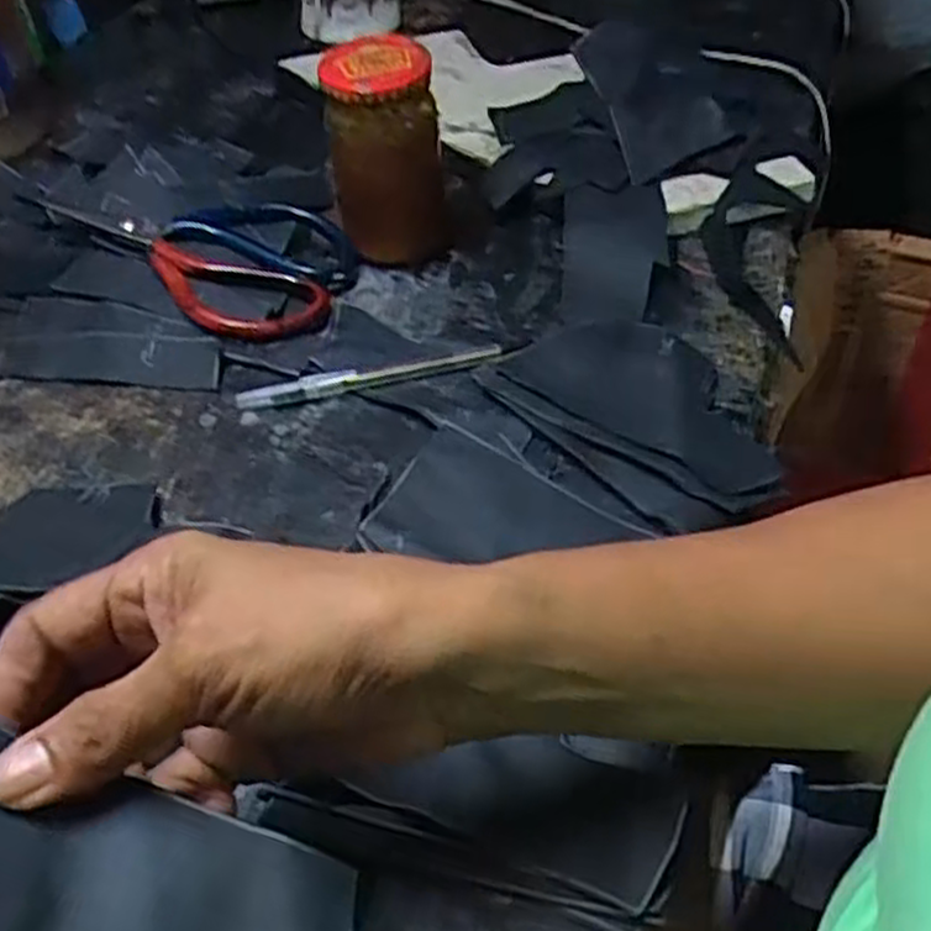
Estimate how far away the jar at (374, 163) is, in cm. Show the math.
Endpoints: (372, 35), (400, 266)
Real size ≈ 12.7 cm
Size in the image = √((400 − 372)² + (266 − 35)²) = 233 px
Focal length ≈ 930 px
Distance from the camera = focal length × real size / size in the image = 930 × 12.7 / 233 = 50.7 cm
